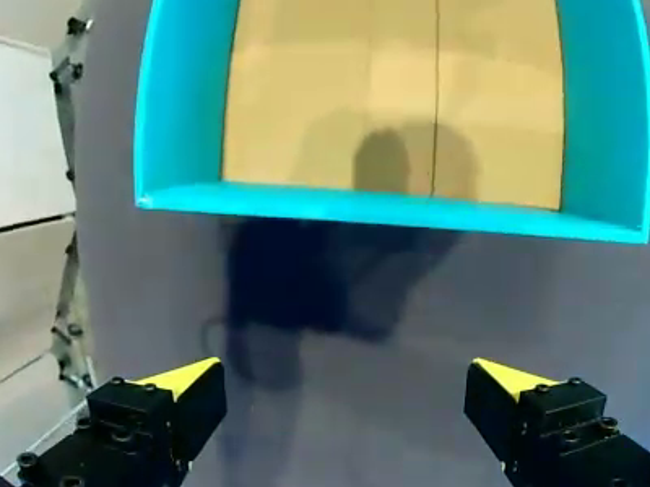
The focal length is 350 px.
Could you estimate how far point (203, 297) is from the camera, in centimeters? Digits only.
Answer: 37.5
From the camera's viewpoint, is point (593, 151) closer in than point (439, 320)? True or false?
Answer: true
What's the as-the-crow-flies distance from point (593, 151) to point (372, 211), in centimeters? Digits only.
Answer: 23.1
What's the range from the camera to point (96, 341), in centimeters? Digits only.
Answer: 42.0
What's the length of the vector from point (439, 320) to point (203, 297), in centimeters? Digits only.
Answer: 26.2
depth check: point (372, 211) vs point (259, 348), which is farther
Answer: point (259, 348)
